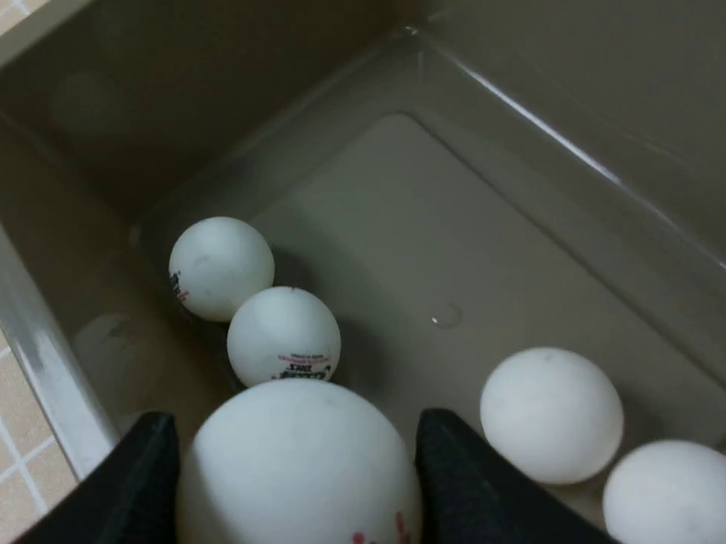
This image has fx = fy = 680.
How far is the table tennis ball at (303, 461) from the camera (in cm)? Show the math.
Actual size: about 3.5 cm
Opposite edges: (184, 461), (411, 461)
Size in the image = 411 - 184 = 227 px
Depth = focal length * actual size / size in the image = 680 * 3.5 / 227 = 10.5 cm
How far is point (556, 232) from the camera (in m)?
0.252
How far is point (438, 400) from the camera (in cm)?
23.7
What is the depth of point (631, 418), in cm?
21.9
